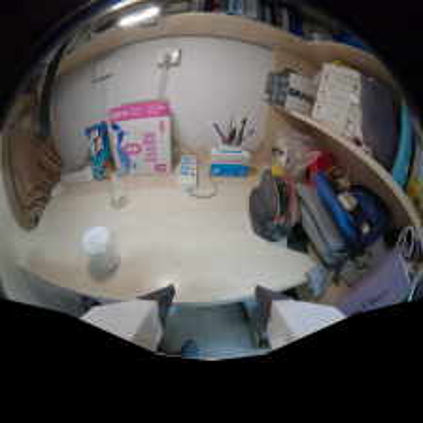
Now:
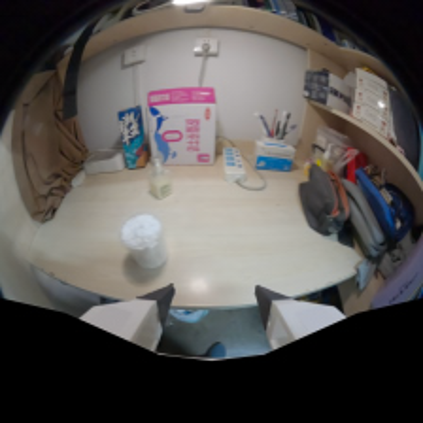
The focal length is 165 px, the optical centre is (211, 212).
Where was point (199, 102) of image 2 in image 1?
[153, 117]
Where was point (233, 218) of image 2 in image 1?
[178, 225]
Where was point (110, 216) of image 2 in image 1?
[79, 225]
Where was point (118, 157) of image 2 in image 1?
[88, 169]
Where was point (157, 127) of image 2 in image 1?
[119, 141]
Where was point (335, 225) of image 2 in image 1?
[278, 232]
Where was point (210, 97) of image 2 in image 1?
[164, 110]
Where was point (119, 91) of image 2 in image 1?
[90, 105]
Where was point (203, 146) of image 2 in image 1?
[159, 157]
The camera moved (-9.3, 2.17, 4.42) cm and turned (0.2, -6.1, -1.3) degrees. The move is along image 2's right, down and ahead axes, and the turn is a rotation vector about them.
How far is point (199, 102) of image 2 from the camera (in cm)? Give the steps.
Same point in image 1: (153, 117)
Lens distortion: too large to triangulate
Depth ≈ 41.7 cm
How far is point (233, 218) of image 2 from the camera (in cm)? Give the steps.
Same point in image 1: (178, 225)
Lens distortion: small
Without the rotation = (178, 225) rotated by (-0.2, 6.1, 1.3) degrees = (196, 225)
Shift in x = 196 - 233 = -37 px
Pixels from centre = 196 - 211 = -15 px
Depth = (focal length · move right - pixels from centre · move ahead) / shift = (165 · (-9.3) - (-15) · 4.42) / (-37) = (-1534.5 - (-66.3)) / (-37) = -1468.2 / (-37) = 39.7 cm
